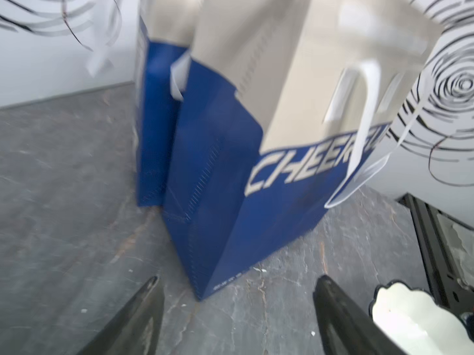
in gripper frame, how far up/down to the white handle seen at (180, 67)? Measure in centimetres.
7.1 cm up

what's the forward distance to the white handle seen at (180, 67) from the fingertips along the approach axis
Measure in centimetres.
13.5 cm

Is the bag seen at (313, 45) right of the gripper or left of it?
right

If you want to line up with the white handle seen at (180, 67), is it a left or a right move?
left

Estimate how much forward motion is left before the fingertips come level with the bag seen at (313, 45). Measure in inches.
2.0 in

